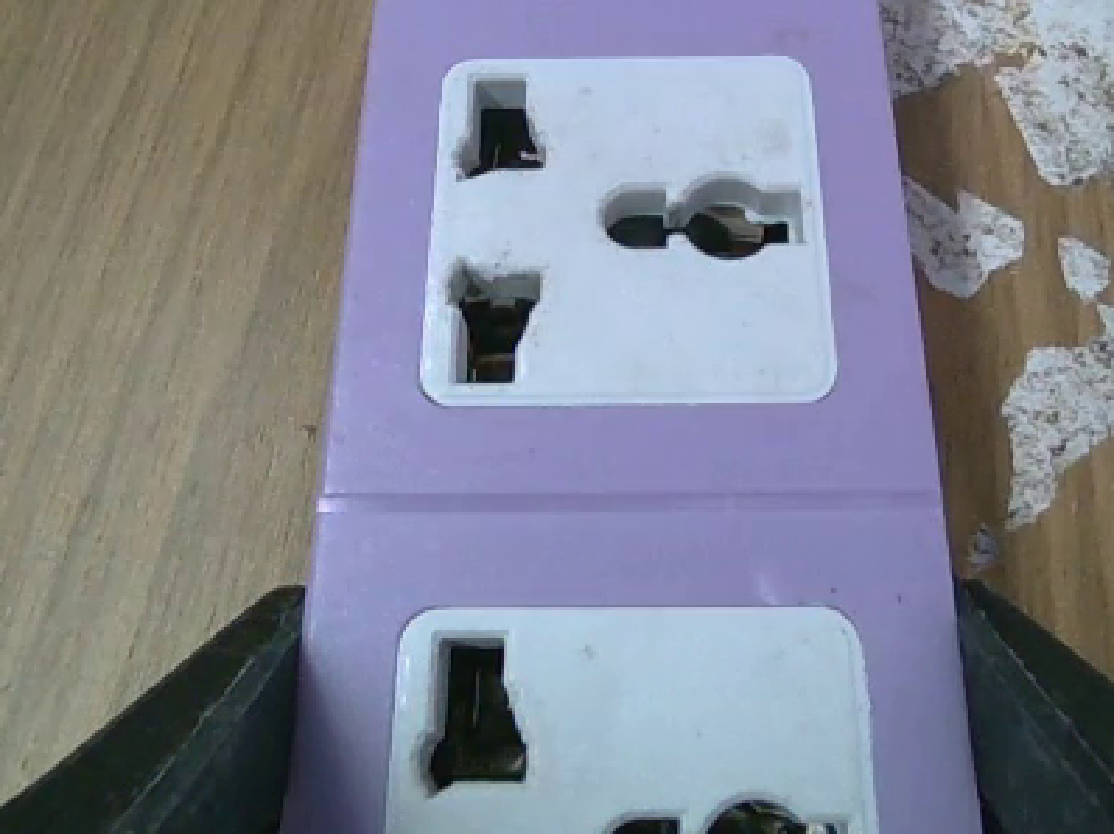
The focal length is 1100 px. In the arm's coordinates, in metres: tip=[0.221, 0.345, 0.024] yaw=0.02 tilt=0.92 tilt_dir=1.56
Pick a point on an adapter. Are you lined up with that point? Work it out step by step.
Adapter: pixel (633, 659)
Spot straight below the gripper: (628, 649)
Offset right in the picture ≈ 0.000 m
Offset up in the picture ≈ -0.003 m
Picture right, in the arm's axes = (cos(yaw), sin(yaw)) = (cos(0.02), sin(0.02)) = (1.000, 0.020)
Picture up, in the arm's axes = (-sin(yaw), cos(yaw)) = (-0.020, 1.000)
Move = offset right · picture right + offset up · picture up = 0.000 · (1.000, 0.020) + (-0.003) · (-0.020, 1.000) = (0.000, -0.003) m
New position = tip + move = (0.221, 0.345) + (0.000, -0.003) = (0.221, 0.342) m
Distance to move = √(0.000² + (-0.003)²) = 0.003 m
Lined up (within 0.02 m)? 0.003 < 0.02, so yes
